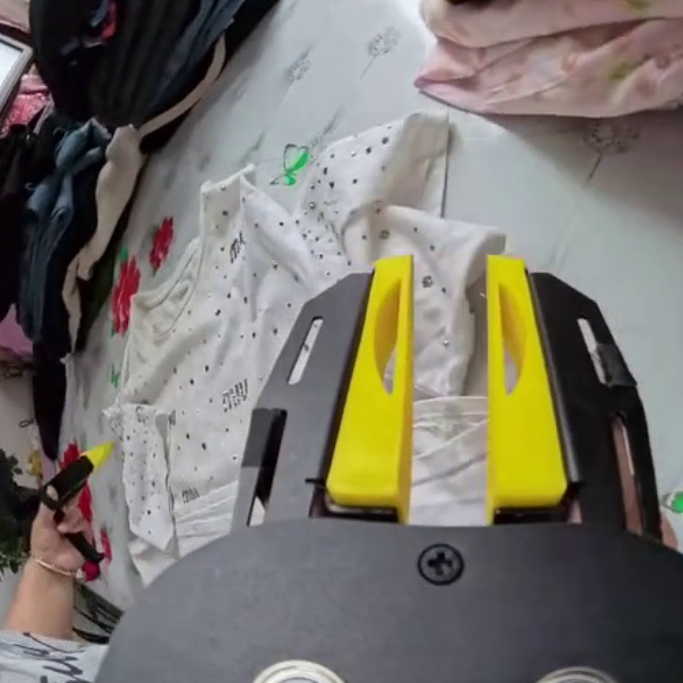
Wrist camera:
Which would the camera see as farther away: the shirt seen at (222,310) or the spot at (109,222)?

the spot at (109,222)

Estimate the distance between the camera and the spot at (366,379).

3.3 in

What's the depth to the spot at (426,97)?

10.7 in

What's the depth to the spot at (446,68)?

9.6 in

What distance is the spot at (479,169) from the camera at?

9.3 in

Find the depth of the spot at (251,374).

15.3 in

